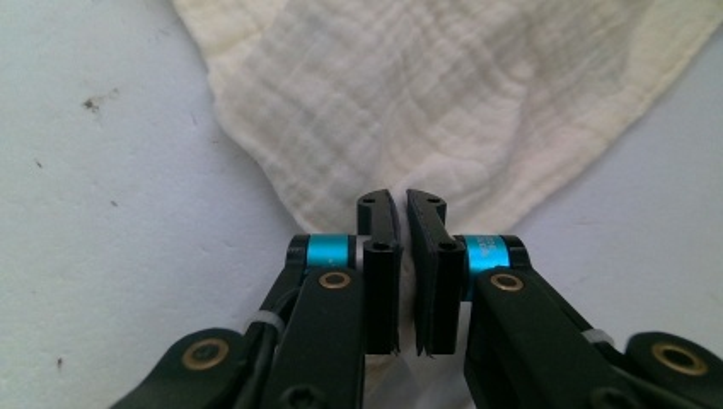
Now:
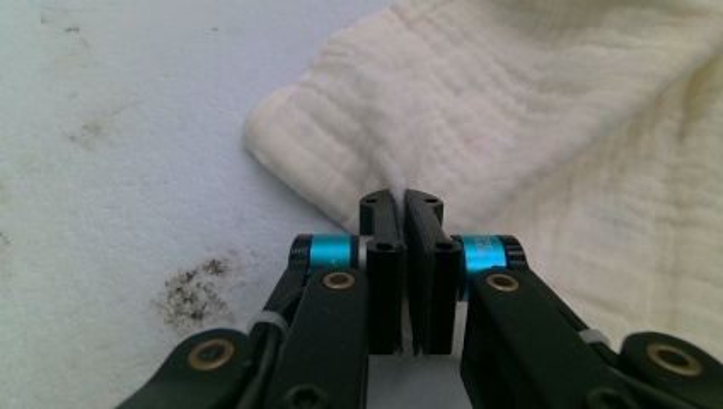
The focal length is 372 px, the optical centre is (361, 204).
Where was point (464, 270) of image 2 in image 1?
on the gripper
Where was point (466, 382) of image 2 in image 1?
on the gripper
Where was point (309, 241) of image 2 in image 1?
on the gripper
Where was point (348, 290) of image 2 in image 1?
on the gripper
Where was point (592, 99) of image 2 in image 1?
hidden
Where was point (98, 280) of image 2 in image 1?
out of view
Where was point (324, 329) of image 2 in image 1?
on the gripper
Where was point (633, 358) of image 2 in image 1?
on the gripper
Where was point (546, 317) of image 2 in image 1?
on the gripper
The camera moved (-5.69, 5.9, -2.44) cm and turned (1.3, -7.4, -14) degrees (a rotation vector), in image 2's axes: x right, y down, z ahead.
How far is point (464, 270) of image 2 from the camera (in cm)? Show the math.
In image 1: it moves with the camera, so can't triangulate
Estimated depth: about 7.9 cm
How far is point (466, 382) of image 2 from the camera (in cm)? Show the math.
In image 1: it moves with the camera, so can't triangulate
Estimated depth: about 7.7 cm
